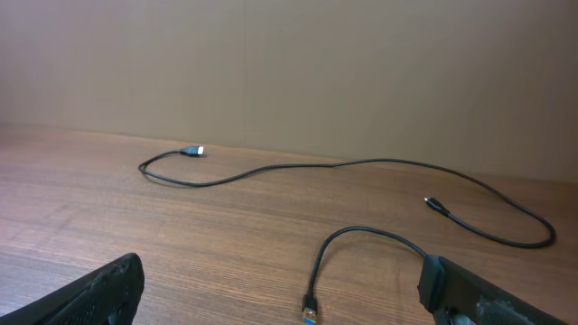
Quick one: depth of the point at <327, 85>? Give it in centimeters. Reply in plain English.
The point at <327, 85> has a depth from the camera of 57.4 cm.
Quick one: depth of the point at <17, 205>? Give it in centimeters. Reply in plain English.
The point at <17, 205> has a depth from the camera of 43.7 cm.
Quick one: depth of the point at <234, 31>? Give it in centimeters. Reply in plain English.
The point at <234, 31> has a depth from the camera of 56.3 cm.
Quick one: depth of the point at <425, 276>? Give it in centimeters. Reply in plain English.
The point at <425, 276> has a depth from the camera of 9.5 cm.
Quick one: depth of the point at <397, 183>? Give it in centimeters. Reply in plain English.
The point at <397, 183> has a depth from the camera of 53.3 cm.
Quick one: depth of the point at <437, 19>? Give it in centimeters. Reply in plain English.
The point at <437, 19> has a depth from the camera of 49.2 cm.
